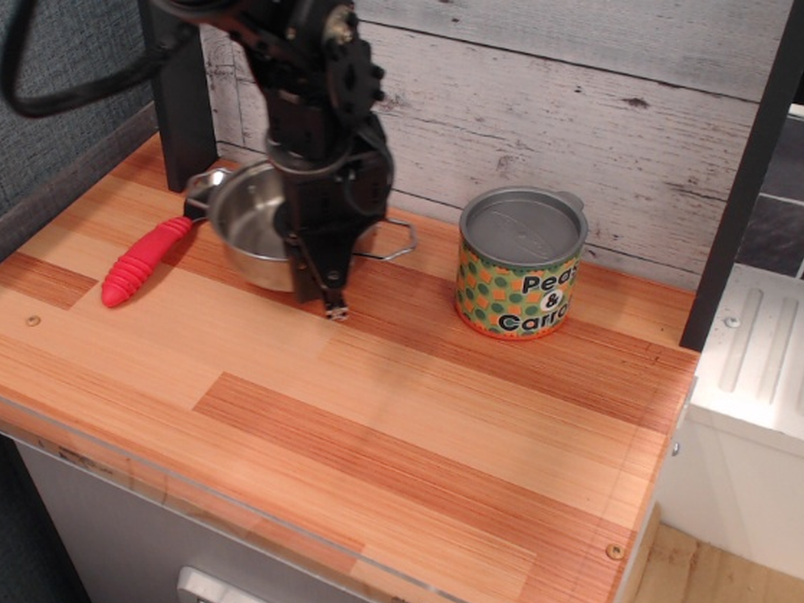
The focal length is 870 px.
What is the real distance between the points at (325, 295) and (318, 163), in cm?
6.9
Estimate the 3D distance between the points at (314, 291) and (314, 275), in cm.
2.7
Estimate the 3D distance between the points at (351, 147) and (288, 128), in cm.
3.1
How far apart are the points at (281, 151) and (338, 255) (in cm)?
5.7
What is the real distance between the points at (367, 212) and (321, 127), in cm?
6.5
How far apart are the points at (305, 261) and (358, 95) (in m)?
0.10
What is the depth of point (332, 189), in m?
0.41
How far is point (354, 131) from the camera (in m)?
0.38
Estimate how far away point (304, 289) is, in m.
0.46
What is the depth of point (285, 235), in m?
0.46
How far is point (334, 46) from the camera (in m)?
0.33
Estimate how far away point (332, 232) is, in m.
0.42
